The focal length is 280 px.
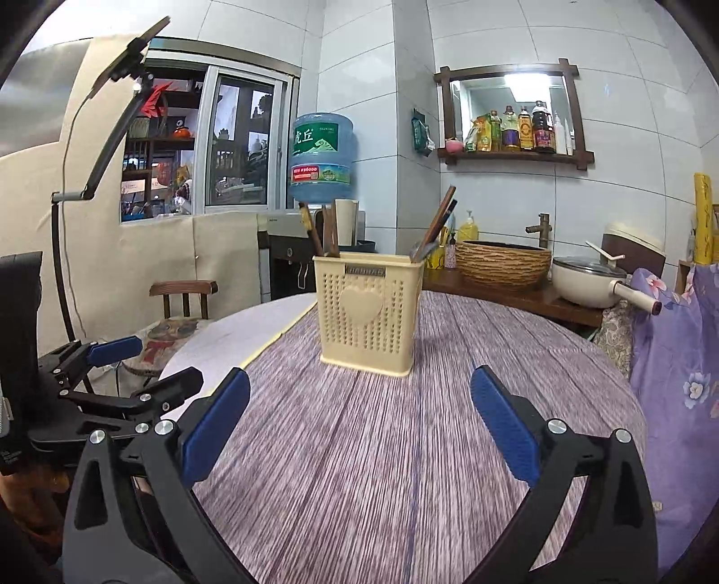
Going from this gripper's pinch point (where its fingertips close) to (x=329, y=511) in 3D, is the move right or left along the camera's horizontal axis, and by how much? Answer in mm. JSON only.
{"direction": "left", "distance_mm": 25}

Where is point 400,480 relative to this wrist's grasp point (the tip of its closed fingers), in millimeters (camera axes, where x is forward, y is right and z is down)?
(64, 33, 125)

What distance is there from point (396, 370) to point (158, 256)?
936mm

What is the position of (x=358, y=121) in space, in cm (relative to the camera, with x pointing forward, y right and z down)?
(107.7, -0.7, -75.7)

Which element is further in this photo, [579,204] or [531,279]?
[579,204]

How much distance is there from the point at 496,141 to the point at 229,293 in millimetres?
1351

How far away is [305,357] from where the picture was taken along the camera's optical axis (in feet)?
1.347

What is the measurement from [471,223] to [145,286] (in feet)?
4.572

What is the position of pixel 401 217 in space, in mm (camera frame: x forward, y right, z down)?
(1088, 166, -295)

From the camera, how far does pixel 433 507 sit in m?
0.161

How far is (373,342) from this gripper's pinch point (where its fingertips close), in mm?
239

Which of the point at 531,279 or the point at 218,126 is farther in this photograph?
the point at 218,126

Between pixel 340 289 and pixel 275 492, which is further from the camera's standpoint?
pixel 340 289

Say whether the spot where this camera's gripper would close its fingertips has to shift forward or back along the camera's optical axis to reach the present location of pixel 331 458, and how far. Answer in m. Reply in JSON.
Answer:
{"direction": "forward", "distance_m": 0.090}

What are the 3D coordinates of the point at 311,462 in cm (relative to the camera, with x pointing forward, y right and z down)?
(21.3, -4.4, 15.5)

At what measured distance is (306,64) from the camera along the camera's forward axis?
1095mm

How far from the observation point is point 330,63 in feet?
3.616

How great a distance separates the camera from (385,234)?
43.71 inches

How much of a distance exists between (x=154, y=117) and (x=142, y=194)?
0.381 metres

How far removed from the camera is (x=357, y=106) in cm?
106.5

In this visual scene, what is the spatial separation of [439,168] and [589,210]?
0.773 m

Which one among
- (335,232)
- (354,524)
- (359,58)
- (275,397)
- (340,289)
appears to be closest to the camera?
(354,524)

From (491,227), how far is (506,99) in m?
0.676

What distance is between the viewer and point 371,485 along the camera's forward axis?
0.188 metres

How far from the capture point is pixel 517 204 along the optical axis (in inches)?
42.37

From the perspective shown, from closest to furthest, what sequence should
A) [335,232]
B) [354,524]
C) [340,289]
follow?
1. [354,524]
2. [340,289]
3. [335,232]

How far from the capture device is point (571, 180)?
2.890ft
